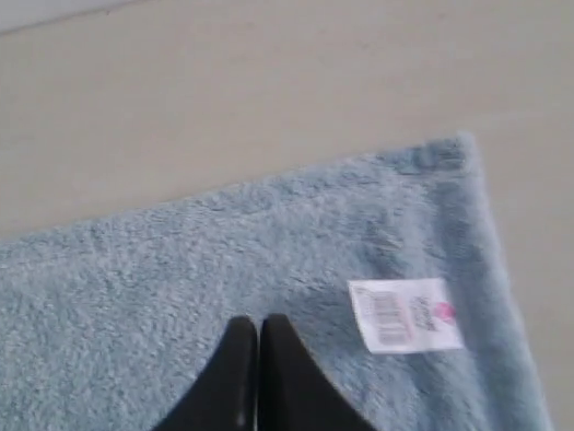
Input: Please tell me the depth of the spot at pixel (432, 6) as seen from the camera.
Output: around 31.2 cm
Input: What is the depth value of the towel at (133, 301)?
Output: around 26.3 cm
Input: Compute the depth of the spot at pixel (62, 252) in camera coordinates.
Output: around 27.8 cm
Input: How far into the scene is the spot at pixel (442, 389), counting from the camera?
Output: around 23.4 cm
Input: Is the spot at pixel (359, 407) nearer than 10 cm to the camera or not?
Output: no
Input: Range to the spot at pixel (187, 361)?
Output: around 24.8 cm
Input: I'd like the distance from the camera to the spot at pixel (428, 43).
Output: around 30.4 cm
